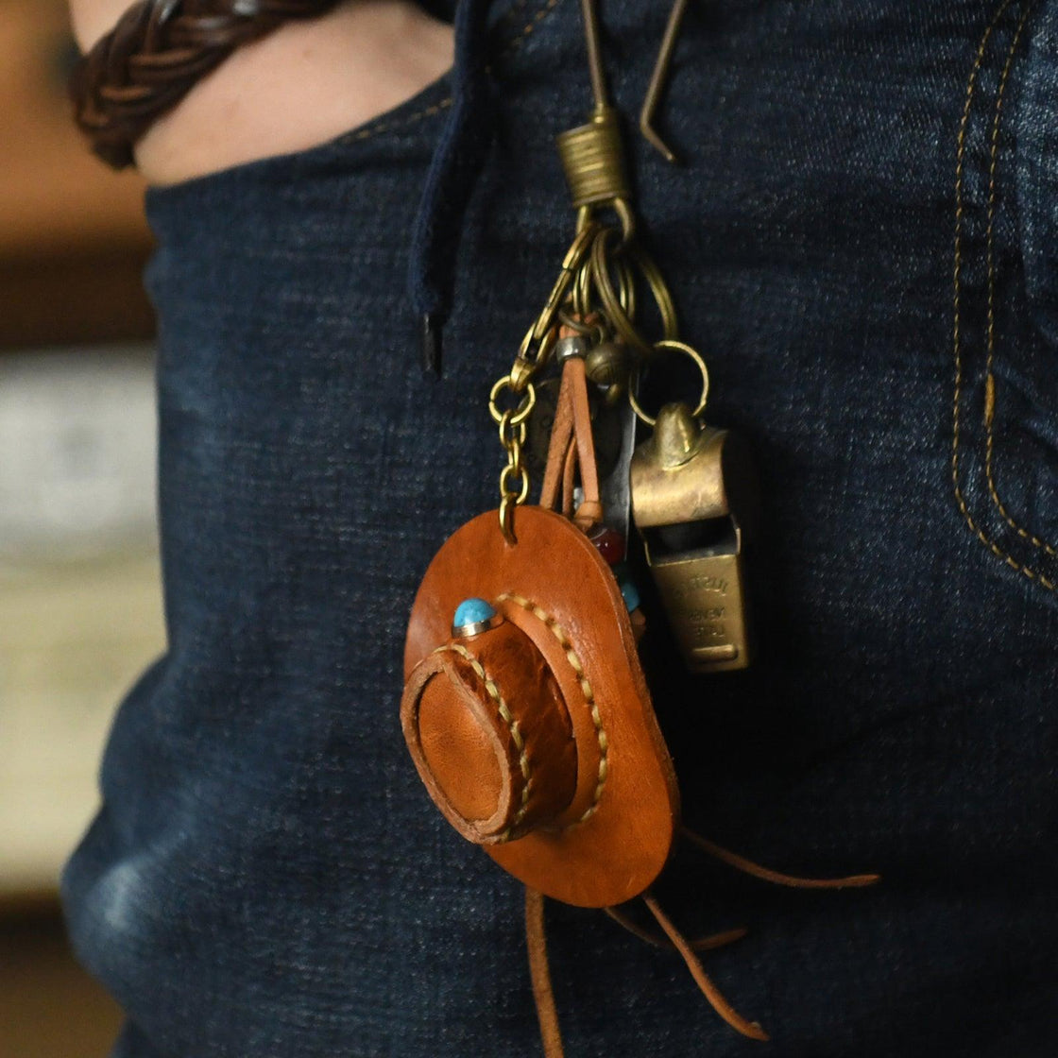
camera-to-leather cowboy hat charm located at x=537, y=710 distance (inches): 12.7
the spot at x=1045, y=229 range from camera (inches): 13.2
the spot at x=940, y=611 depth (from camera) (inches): 13.8
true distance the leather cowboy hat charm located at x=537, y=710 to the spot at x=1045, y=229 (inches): 5.1
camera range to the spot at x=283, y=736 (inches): 15.1
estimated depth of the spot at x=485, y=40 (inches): 14.0
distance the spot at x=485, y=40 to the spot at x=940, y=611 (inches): 5.6
